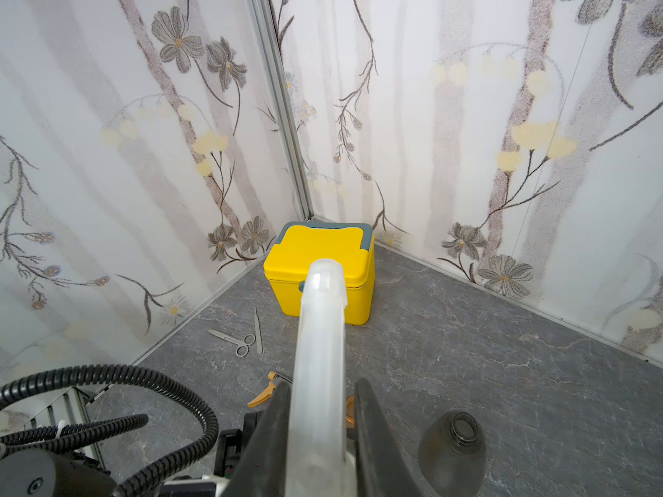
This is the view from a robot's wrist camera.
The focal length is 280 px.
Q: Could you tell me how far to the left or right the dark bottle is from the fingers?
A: Right by 15.3 cm
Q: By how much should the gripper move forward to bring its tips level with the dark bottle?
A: 12.9 cm
